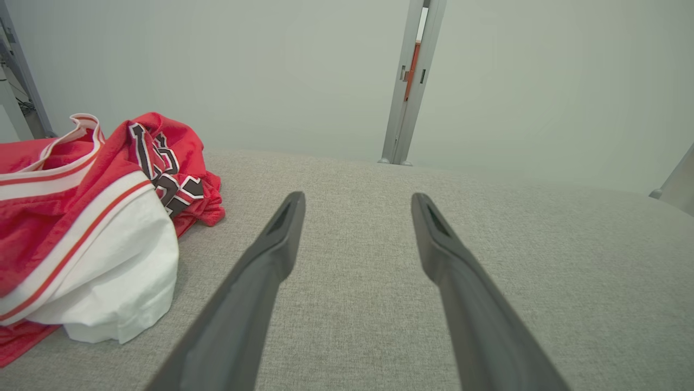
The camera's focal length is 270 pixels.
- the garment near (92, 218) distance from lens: 0.180 metres
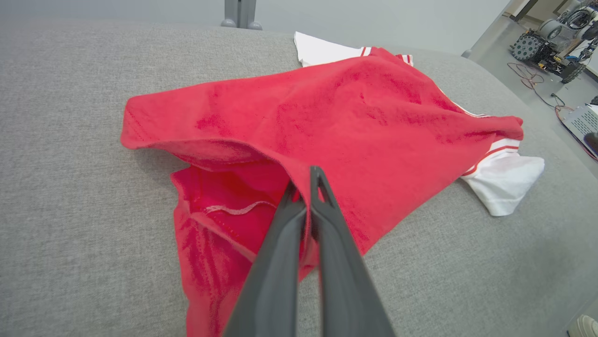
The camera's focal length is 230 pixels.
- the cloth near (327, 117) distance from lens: 0.218 metres
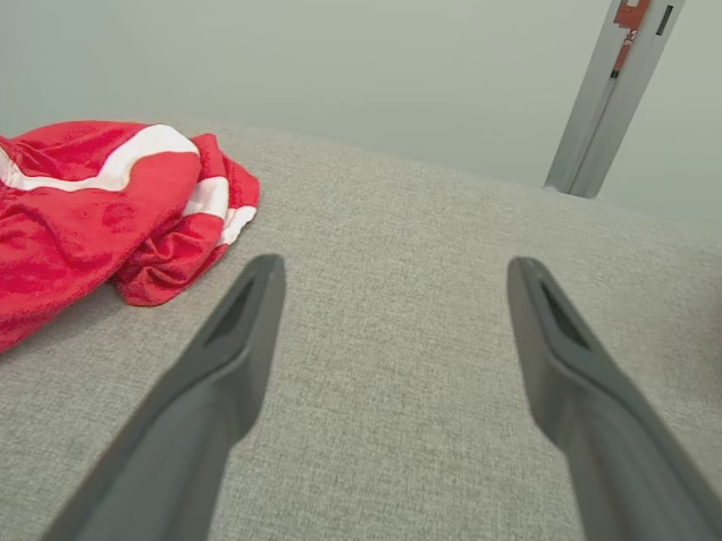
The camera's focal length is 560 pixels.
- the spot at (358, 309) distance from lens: 0.283 metres
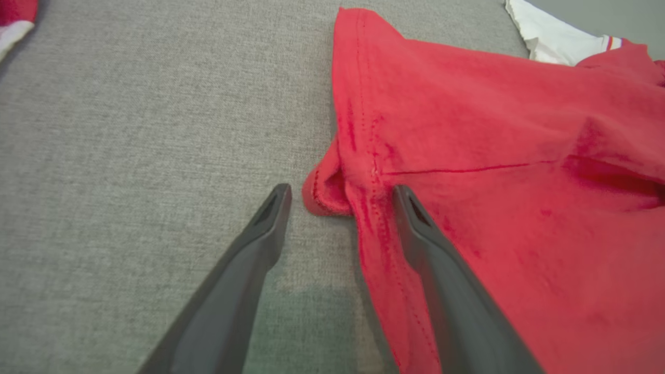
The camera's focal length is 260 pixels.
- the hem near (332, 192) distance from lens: 0.110 metres
